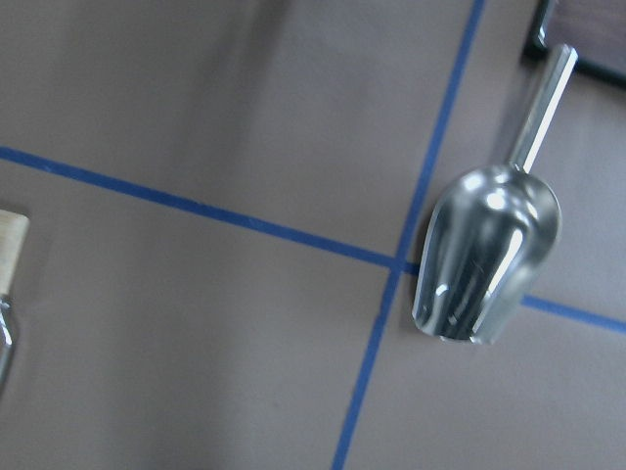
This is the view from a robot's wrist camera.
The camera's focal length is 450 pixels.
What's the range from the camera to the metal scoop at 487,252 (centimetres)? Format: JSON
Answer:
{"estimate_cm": 36.9}
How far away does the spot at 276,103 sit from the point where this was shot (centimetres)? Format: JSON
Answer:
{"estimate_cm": 37.3}
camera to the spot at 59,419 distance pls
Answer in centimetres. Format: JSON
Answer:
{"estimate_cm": 35.7}
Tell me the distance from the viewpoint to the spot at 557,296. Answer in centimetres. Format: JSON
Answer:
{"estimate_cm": 38.8}
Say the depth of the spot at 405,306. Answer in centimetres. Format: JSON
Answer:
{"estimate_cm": 38.2}
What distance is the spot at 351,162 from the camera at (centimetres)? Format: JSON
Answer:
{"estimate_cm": 37.8}
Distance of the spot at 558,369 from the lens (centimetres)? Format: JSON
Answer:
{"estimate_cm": 38.9}
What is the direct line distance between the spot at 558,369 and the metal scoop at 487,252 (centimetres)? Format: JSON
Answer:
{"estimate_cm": 12.5}
